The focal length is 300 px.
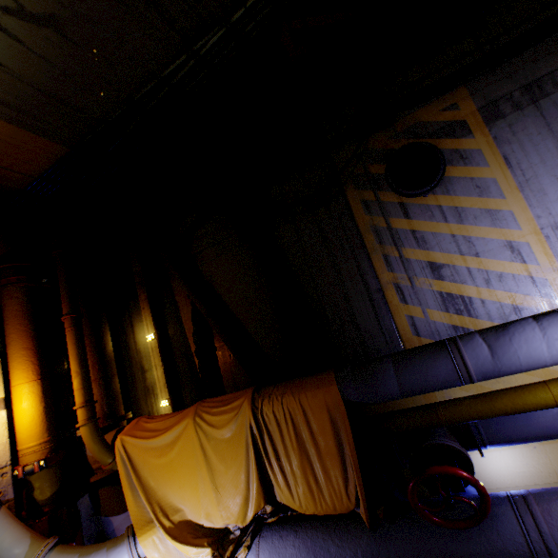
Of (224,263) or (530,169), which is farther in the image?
(224,263)

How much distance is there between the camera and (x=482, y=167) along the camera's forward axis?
4.11 meters

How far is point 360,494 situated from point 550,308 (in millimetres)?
3207

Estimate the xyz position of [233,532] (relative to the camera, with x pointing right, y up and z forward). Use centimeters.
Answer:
(-59, -332, 402)

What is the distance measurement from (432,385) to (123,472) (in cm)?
446

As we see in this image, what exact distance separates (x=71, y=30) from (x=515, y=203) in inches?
233

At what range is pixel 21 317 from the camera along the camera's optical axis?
17.0ft

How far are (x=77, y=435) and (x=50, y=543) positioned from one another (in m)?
1.55

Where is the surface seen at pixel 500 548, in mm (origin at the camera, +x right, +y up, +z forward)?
(2047, -2494, 2776)

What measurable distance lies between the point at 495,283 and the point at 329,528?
3693mm

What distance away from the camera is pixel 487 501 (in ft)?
9.11

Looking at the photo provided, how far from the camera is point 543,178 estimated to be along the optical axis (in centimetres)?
381

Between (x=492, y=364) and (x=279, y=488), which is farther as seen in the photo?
(x=279, y=488)

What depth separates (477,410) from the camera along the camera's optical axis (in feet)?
10.0

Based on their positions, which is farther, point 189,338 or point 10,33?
point 189,338

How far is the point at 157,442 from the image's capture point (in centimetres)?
454

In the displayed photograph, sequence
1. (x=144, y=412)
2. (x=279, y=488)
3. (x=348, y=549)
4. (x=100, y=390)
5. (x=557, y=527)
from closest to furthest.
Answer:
1. (x=557, y=527)
2. (x=348, y=549)
3. (x=279, y=488)
4. (x=100, y=390)
5. (x=144, y=412)

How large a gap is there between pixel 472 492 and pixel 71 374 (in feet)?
21.2

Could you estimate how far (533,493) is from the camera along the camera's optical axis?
9.74ft

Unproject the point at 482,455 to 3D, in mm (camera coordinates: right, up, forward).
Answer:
(2260, -1962, 3337)

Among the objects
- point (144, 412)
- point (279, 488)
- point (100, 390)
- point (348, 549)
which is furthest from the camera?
point (144, 412)

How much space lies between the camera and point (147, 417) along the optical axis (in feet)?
16.7

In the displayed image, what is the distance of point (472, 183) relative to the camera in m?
4.15
